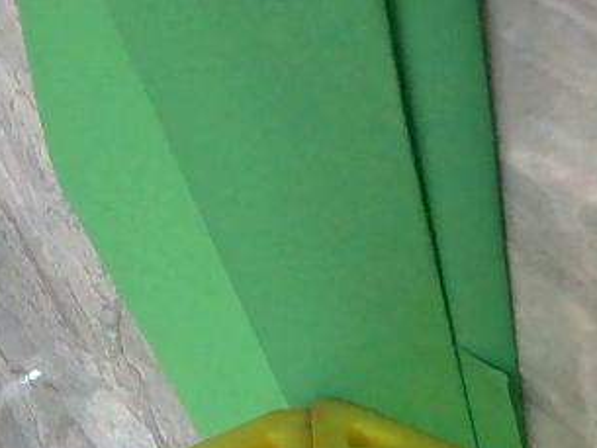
Input: What's the depth of point (x=67, y=118) in this frame?
Output: 12.5 cm
Input: Can you estimate how far point (x=300, y=65) is from point (x=370, y=247)?
Output: 1.9 cm
Input: Work out how far point (x=370, y=247) is from the camera's viewpoint.
Output: 7.5 cm
Input: whats closer to the camera point (x=163, y=384) or point (x=108, y=22)
Output: point (x=108, y=22)
Input: What depth does the camera see point (x=184, y=73) at?
Output: 9.0 cm
Input: Relative to the camera, is the folded green paper at (x=233, y=75) nearer than point (x=65, y=118)? Reply YES or NO.
Output: YES
Input: What distance is point (x=300, y=65) from the camera at?
Output: 7.3 cm
Input: how far is point (x=163, y=384) from the folded green paper at (x=233, y=75) in real life
Output: 7.2 cm
